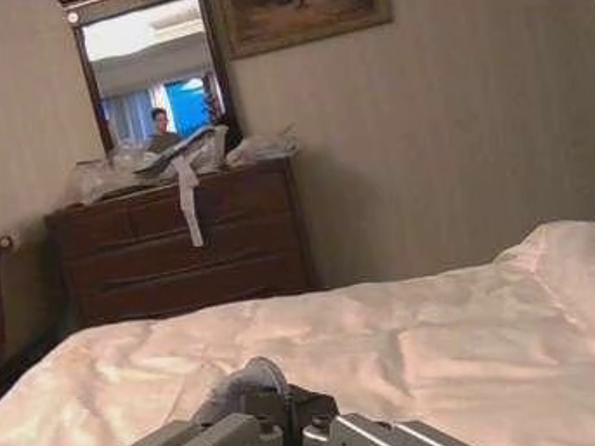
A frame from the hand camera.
The spot at [588, 85] sits 345 centimeters from the camera.
The spot at [425, 380] and the spot at [588, 85] sit about 289 centimeters from each other.
In camera coordinates, the spot at [562, 139] has a depth of 349 centimeters.
The spot at [425, 380] and the spot at [580, 125] differ in depth, and the closer of them is the spot at [425, 380].
From the lens, the spot at [290, 16] is about 343 centimeters away.
